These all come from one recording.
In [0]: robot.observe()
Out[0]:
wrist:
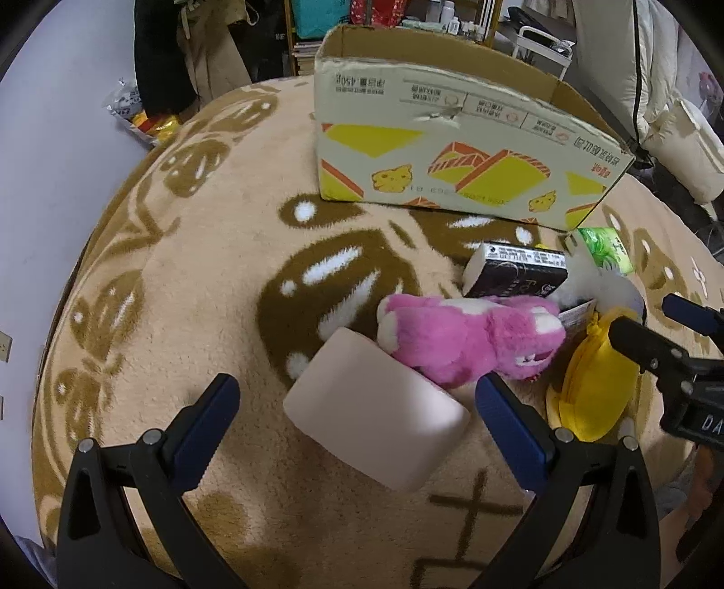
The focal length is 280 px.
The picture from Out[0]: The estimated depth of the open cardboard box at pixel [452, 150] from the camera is 5.9 inches.
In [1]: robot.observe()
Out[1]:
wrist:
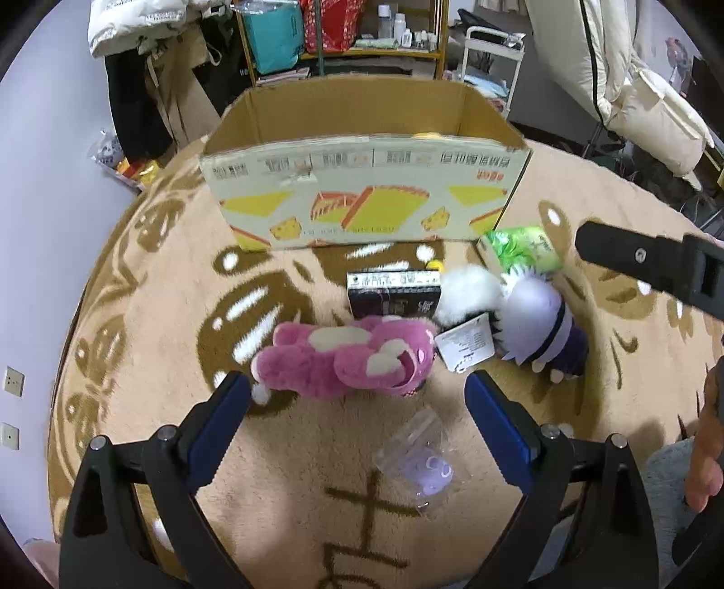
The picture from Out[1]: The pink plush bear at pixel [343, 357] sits 6.2 inches from the camera.
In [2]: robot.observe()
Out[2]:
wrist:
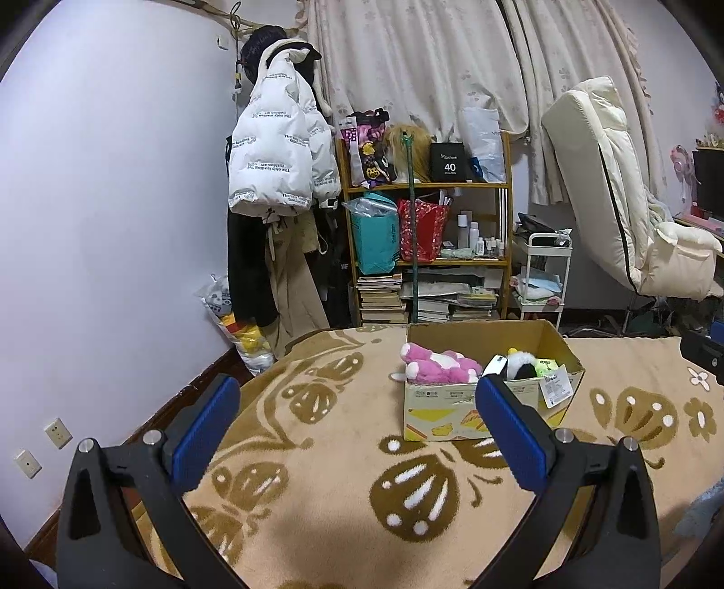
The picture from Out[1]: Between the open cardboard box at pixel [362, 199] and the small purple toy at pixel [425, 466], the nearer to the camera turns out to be the small purple toy.
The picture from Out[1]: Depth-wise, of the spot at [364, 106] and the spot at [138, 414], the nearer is the spot at [138, 414].
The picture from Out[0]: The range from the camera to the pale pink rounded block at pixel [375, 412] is 4.3 inches.
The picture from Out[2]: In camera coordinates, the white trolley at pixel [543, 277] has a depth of 39.5 inches.
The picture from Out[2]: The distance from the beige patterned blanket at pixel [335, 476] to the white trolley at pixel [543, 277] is 44.2 inches.
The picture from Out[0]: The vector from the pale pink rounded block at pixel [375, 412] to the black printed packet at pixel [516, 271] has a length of 4.5 inches.
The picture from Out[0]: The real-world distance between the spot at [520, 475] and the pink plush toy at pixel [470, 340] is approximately 2.7 inches.
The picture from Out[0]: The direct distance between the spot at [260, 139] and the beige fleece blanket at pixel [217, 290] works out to 7.1 inches.
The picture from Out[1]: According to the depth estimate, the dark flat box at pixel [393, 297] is 7.5 inches from the camera.
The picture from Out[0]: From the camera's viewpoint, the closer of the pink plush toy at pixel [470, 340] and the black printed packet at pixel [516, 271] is the pink plush toy.
